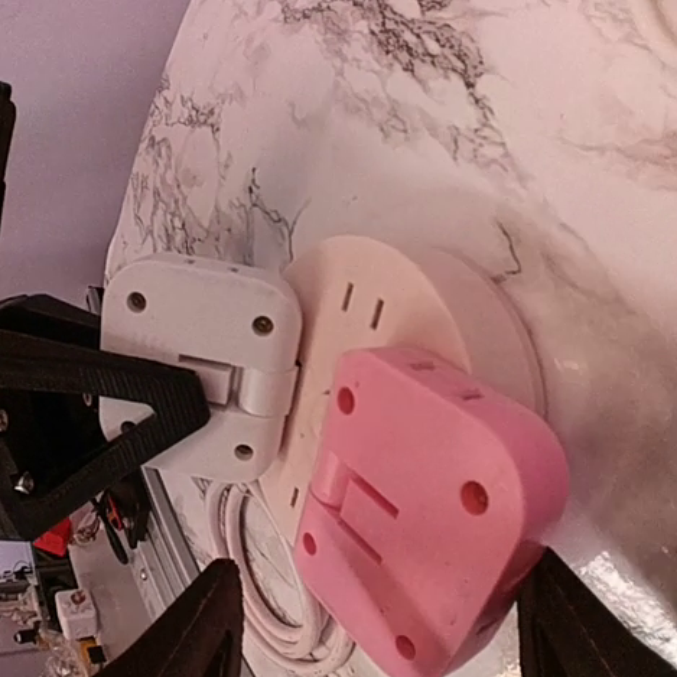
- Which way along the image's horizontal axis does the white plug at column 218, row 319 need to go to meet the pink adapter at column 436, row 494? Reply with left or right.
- right
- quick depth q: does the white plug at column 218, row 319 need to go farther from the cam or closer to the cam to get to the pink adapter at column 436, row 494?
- closer
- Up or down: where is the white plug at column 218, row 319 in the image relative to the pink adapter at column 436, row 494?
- up
